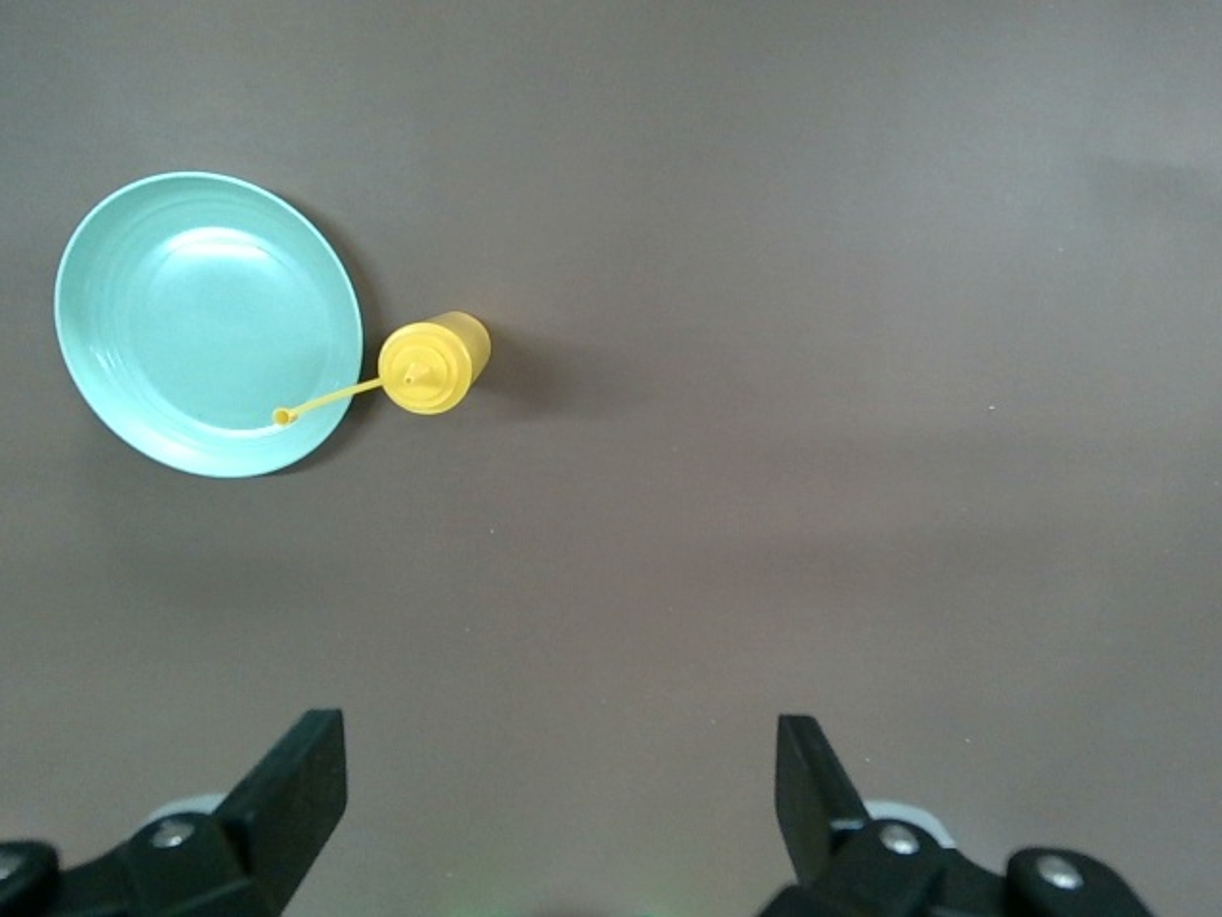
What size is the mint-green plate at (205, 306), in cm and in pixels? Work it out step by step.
Real size ≈ 19.5 cm
Opposite edges: (57, 274), (356, 373)
Apparent size = √((356 - 57)² + (373 - 274)²) = 315 px
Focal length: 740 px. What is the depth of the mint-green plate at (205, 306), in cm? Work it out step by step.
Distance from the camera = focal length · real size / apparent size = 740 · 19.5 / 315 = 45.8 cm
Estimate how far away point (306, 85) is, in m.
0.473
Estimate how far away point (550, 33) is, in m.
0.471
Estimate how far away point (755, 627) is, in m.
0.581
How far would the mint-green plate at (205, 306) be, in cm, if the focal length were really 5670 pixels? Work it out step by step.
Distance from the camera = focal length · real size / apparent size = 5670 · 19.5 / 315 = 351.0 cm
